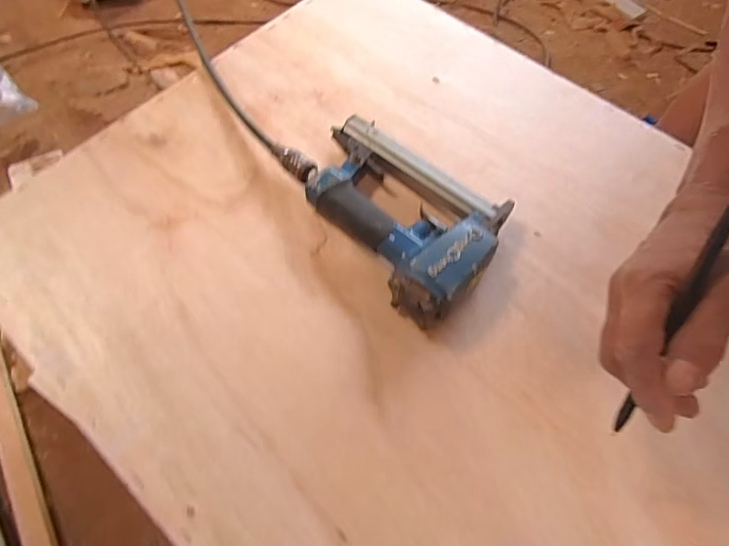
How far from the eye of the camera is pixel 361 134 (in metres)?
0.450

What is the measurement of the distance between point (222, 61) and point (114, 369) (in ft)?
1.183

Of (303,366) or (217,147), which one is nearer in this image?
(303,366)

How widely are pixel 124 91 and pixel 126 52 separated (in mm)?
176

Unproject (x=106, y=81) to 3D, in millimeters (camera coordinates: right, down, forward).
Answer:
(-554, -411, 993)

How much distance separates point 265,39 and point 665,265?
0.495 m

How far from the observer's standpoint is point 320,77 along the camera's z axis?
1.703ft

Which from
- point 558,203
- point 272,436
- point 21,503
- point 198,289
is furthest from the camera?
point 21,503

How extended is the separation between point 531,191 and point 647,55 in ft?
2.965

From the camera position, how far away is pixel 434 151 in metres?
0.481

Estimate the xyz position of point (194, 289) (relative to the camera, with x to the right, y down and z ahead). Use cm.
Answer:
(-14.7, 1.4, 39.7)

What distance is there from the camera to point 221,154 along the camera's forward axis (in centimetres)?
46.4

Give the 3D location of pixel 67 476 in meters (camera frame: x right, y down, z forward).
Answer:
(-0.431, 0.296, 0.670)

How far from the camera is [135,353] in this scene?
0.373 metres

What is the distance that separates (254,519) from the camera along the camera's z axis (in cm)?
32.3

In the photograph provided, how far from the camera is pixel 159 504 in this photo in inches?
12.78

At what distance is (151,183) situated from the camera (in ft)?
1.480

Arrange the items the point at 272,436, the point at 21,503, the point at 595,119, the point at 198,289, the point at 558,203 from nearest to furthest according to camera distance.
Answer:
the point at 272,436, the point at 198,289, the point at 558,203, the point at 595,119, the point at 21,503

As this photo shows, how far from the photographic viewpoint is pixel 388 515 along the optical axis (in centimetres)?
32.4

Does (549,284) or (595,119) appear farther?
(595,119)

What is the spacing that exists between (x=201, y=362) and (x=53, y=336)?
4.87 inches

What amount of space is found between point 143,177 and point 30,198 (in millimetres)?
105

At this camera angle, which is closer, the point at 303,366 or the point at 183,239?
the point at 303,366
